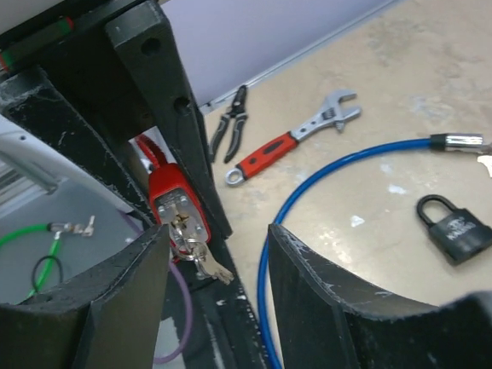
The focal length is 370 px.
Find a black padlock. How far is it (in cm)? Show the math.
Pixel: (461, 236)
Endpoints: (430, 195), (477, 253)
Apparent size = sqrt((477 - 430)^2 + (253 - 195)^2) = 75 px
Actual size ≈ 8.9 cm
Depth = focal length * actual size / apparent size = 370 * 8.9 / 75 = 43.9 cm
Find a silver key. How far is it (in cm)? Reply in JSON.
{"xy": [486, 159], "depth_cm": 48.3}
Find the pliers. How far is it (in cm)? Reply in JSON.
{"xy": [235, 112], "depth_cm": 69.2}
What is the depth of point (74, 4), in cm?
13.3
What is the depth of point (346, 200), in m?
0.527
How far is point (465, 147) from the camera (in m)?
0.485
